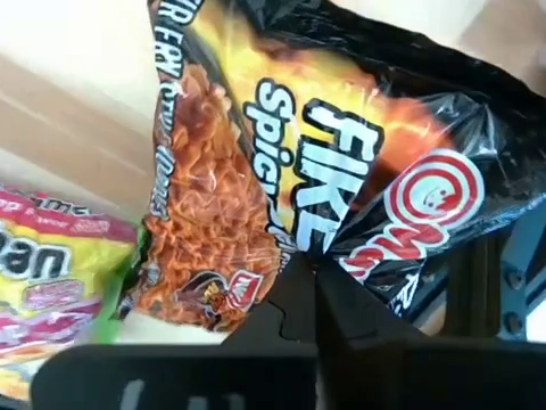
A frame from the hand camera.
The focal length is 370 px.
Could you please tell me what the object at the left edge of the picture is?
A colourful snack packet
what is distance of point (527, 229) to the camera
Around 17.8 centimetres.
Estimate how far from the lens the wrapper near (208, 205) is.
Around 11.4 centimetres.
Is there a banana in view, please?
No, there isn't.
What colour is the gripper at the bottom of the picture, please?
The gripper is black.
